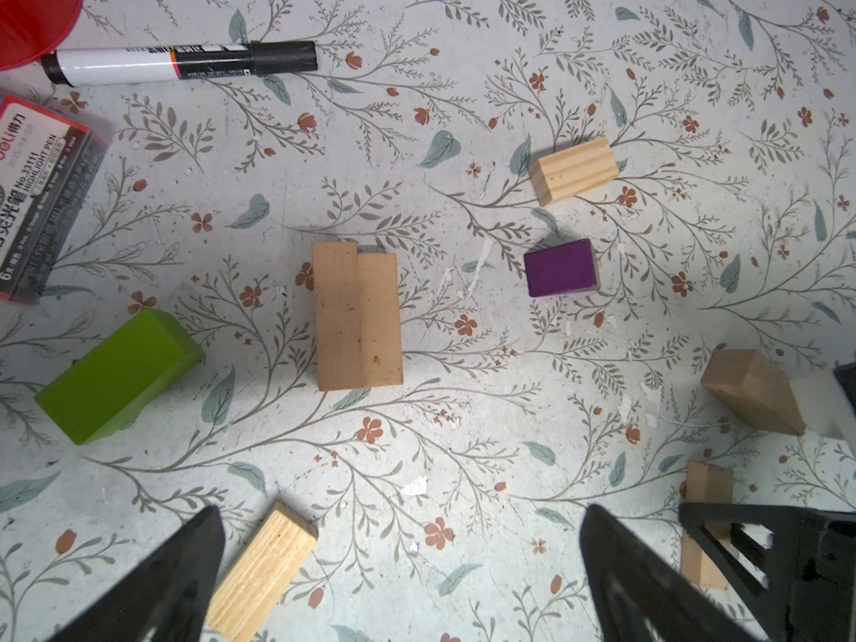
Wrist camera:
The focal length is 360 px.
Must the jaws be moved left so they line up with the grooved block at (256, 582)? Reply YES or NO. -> YES
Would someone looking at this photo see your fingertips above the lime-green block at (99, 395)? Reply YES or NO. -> NO
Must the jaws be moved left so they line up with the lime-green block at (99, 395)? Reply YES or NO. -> YES
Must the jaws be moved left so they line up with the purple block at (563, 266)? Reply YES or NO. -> NO
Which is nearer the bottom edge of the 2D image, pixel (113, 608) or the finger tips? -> pixel (113, 608)
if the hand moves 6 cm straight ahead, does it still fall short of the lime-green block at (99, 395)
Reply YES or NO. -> YES
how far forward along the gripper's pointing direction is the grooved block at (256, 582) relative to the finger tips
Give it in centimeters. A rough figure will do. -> roughly 5 cm
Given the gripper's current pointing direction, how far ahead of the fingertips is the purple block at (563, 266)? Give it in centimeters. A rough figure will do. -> roughly 17 cm
